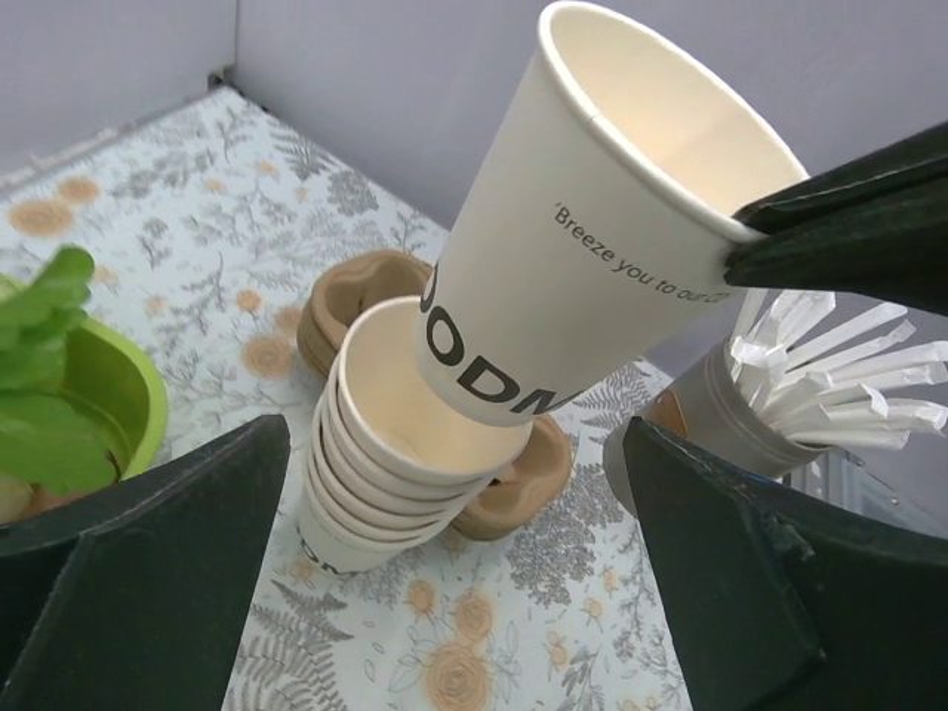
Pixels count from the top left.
1. If x runs from the photo's left edge rightward, is the top cup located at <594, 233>'s x minus the brown two-cup pulp carrier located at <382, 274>'s x positive?
1: yes 2: no
1
2. If the top cup tows the brown two-cup pulp carrier behind it, which way is the pair heading in the image, right or left?
1: right 2: left
1
3. If the brown two-cup pulp carrier and the top cup were lined up directly in front of the lens without changing how far each is from it, which would be at least partly hidden, the top cup or the brown two-cup pulp carrier?
1: the top cup 2: the brown two-cup pulp carrier
2
4. Which side of the image centre has room free of the green tray located at <113, 384>, left or right?
1: right 2: left
1
5. If the camera were focused on the top cup, would switching to the brown two-cup pulp carrier mean focusing nearer?
1: no 2: yes
1
